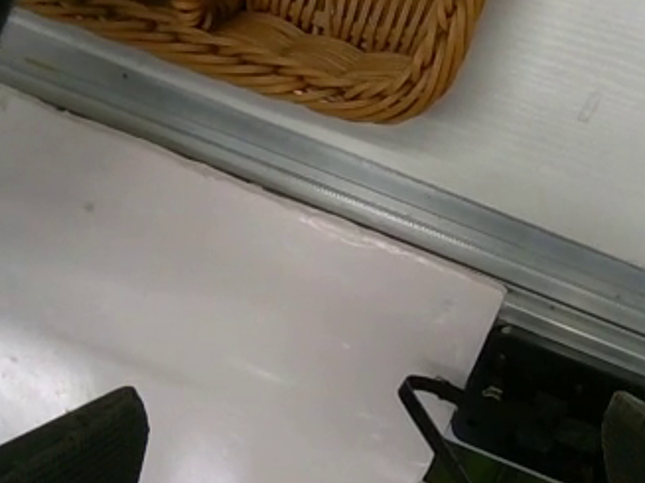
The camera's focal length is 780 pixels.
Is the separation between point x=50, y=142 and the camera under 0.3 m? Reply YES or NO. Answer: NO
Which one is closer to the lens, point x=8, y=2 or point x=468, y=438, in this image? Answer: Point x=8, y=2, I think.
Range to point x=304, y=306? Answer: It's 0.398 m away.
At what distance from the camera does point x=642, y=347 appear? Answer: It's about 0.354 m away.
I need the actual distance from point x=642, y=347 to point x=50, y=142, not the on-screen one. Answer: Estimated: 0.313 m.
Distance of point x=430, y=56 from the lens? Answer: Maybe 0.276 m.
Where along the depth axis is point x=34, y=267, counting from the camera? Answer: I'd say 0.449 m.
how far is it point x=304, y=306 to point x=430, y=56 Answer: About 0.164 m apart.
